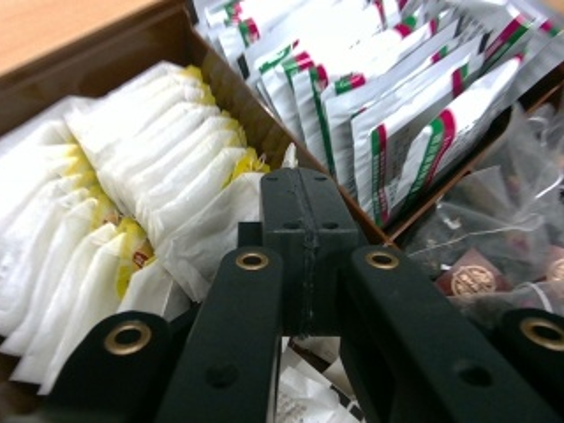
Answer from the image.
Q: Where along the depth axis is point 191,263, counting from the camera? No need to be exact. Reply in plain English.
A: 15 cm.
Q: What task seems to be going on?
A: The gripper seems to be picking or sorting packets in a divided box.
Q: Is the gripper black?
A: Yes, it's black.
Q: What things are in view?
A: Black gripper, white packets, silver sachets, clear wrappers, brown box
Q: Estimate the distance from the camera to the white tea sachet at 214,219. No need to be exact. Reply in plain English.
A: Depth: 15 cm.
